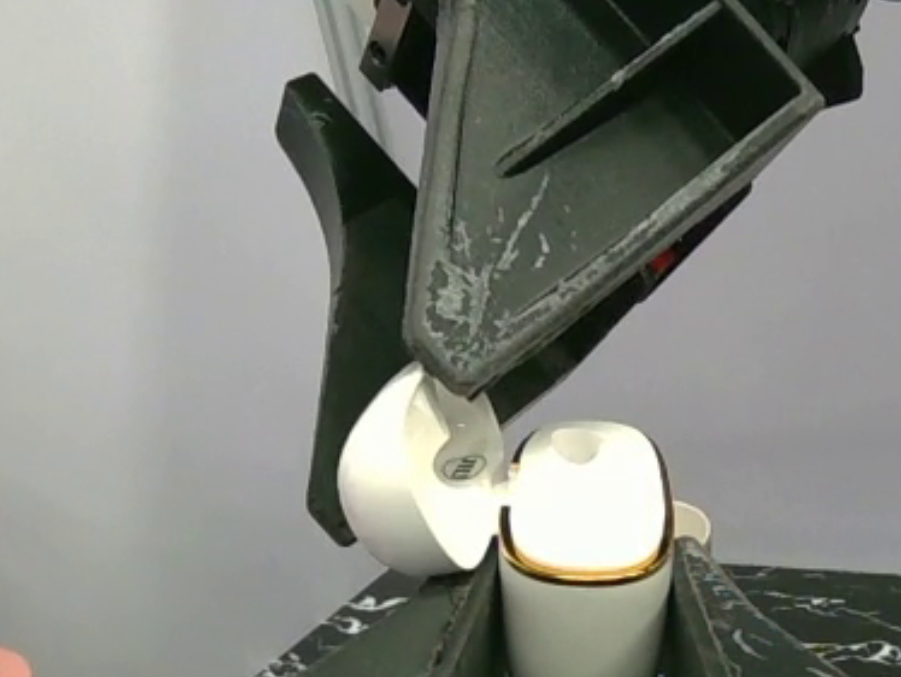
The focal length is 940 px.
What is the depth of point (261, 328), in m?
0.825
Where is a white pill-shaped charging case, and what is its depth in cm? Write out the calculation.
Pixel: (581, 514)
Edges: (344, 507), (666, 598)
Size in pixels = √((666 - 344)² + (598 - 507)²) = 335 px
Actual size ≈ 4.6 cm
Depth = focal length × actual size / size in pixels = 940 × 4.6 / 335 = 12.9 cm
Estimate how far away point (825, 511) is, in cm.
87.6
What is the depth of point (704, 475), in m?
0.916
